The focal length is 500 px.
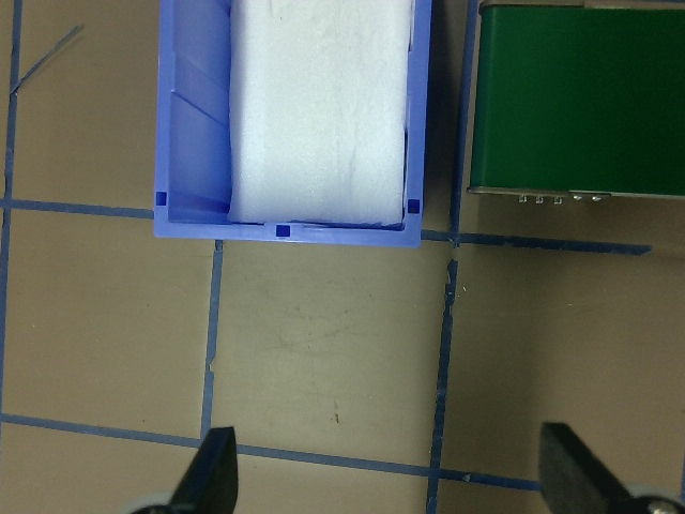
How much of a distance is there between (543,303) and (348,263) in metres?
0.194

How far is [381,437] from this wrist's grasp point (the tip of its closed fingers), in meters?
0.365

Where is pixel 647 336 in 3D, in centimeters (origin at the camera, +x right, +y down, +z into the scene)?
(28.8, 7.4, 47.4)

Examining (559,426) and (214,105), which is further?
(214,105)

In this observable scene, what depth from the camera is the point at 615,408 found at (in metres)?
0.479

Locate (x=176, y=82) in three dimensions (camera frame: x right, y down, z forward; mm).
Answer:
(-128, -133, 374)

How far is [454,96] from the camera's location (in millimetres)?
482

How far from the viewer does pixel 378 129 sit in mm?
460

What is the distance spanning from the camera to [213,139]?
17.65 inches

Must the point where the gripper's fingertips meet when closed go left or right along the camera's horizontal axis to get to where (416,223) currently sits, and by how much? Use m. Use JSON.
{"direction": "right", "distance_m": 0.038}

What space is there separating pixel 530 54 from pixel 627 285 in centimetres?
23.6

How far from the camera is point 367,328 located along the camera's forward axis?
0.500 metres

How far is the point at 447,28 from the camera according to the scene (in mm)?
480

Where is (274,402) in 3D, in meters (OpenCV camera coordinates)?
(-0.073, 0.148, 0.513)

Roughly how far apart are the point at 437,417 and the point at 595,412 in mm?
152

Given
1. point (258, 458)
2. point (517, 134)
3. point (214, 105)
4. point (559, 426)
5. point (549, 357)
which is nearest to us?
point (559, 426)

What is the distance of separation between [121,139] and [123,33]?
11.0 centimetres

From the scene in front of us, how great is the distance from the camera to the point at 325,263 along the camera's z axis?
50.2cm

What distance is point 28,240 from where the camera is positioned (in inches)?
21.08

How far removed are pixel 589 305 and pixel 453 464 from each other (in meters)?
0.205

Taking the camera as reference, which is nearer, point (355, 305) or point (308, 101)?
point (308, 101)

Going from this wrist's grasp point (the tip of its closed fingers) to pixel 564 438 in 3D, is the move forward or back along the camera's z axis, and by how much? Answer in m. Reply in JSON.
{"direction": "back", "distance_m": 0.028}

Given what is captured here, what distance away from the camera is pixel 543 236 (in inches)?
18.87

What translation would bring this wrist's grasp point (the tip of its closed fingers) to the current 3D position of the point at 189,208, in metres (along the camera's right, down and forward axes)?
(-0.140, -0.099, 0.249)

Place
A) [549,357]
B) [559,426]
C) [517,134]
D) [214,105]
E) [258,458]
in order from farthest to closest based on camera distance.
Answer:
[258,458] > [549,357] > [214,105] > [517,134] > [559,426]

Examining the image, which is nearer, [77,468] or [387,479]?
[387,479]

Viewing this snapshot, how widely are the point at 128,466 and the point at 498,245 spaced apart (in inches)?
17.77
